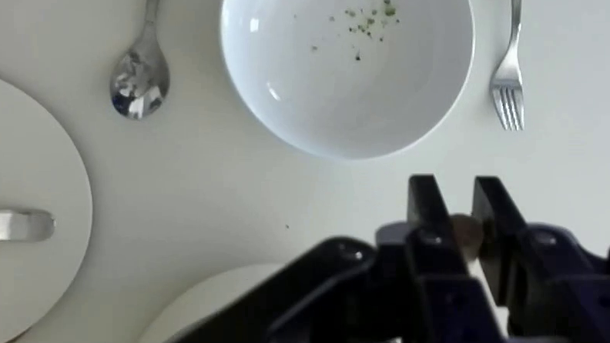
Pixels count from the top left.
Q: what's the real distance the surface at (303, 277) to the surface at (55, 110)
1. 36 centimeters
2. 8 centimeters
3. 75 centimeters
4. 17 centimeters
A: 1. 36 centimeters
Q: Is the surface at (527, 161) in excess of 20 centimeters from the lens?
1. Yes
2. No
A: 1. Yes
Q: Tell me if the surface at (55, 110) is nearer to the camera than 60 centimeters.
1. Yes
2. No
A: 1. Yes
Q: What's the camera's distance to the surface at (274, 86)?
1. 42 centimeters
2. 25 centimeters
A: 1. 42 centimeters
Q: Guess how far the surface at (303, 277) is from the lens.
1. 11 centimeters
2. 24 centimeters
A: 1. 11 centimeters
Q: Checking: how far is the surface at (429, 77) from my camera right now?
1. 42 centimeters
2. 22 centimeters
A: 1. 42 centimeters
Q: What's the camera's distance to the surface at (316, 116)?
1. 11 centimeters
2. 43 centimeters
3. 27 centimeters
4. 17 centimeters
A: 2. 43 centimeters
